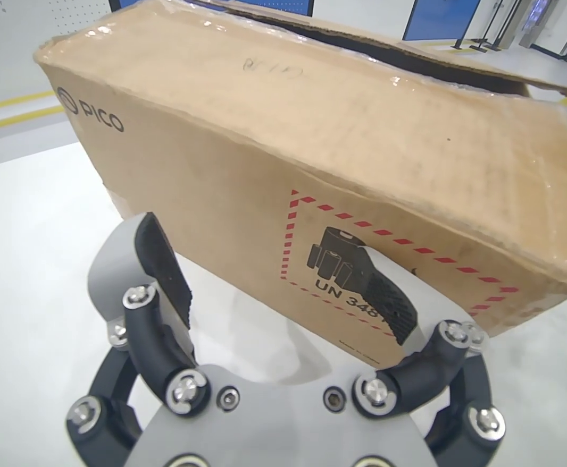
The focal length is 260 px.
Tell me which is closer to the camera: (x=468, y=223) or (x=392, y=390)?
(x=392, y=390)

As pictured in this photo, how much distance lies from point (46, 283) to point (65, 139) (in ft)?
5.194

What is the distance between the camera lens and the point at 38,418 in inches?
6.37

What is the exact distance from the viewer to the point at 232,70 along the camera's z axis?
122mm

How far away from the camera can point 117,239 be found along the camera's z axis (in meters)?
0.088

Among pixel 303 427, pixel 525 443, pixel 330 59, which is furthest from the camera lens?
pixel 525 443

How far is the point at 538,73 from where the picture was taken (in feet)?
9.705

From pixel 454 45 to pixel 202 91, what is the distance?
15.399 feet

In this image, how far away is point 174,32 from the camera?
142 millimetres

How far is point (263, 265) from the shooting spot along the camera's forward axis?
0.572 feet

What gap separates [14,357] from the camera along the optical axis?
0.603 feet

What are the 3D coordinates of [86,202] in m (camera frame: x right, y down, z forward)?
(-0.230, -0.036, 0.286)

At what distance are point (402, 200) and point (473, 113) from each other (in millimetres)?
71

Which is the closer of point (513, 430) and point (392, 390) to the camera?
point (392, 390)

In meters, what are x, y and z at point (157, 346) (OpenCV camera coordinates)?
(-0.034, 0.031, 0.069)

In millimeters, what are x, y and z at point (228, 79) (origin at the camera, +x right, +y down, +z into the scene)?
(-26, -74, 118)

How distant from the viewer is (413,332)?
0.079m

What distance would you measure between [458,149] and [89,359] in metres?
0.270

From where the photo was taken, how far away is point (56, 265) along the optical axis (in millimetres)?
235

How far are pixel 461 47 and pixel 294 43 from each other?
4.774 m

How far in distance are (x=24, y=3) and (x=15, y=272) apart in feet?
6.508

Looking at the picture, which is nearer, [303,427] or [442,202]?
[303,427]

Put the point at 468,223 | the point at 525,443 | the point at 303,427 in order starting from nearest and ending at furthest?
1. the point at 303,427
2. the point at 468,223
3. the point at 525,443
